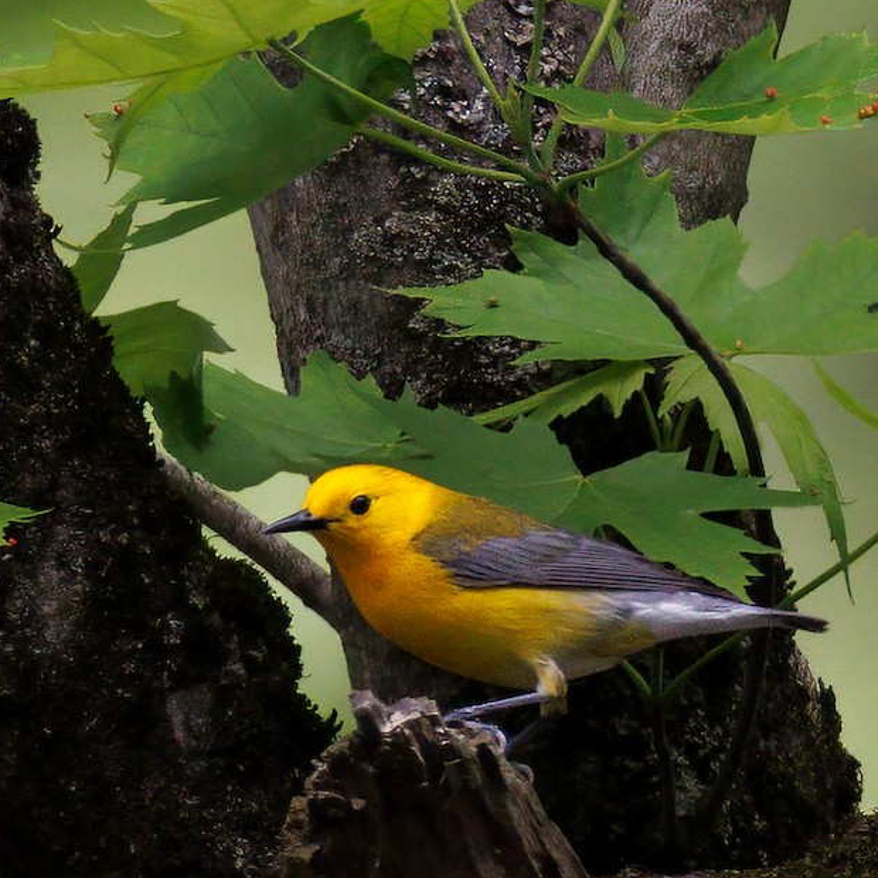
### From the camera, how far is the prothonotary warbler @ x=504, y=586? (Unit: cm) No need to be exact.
Around 54 cm.

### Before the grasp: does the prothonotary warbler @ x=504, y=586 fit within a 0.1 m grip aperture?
Yes.

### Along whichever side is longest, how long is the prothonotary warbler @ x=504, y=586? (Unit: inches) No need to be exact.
Around 5 in.

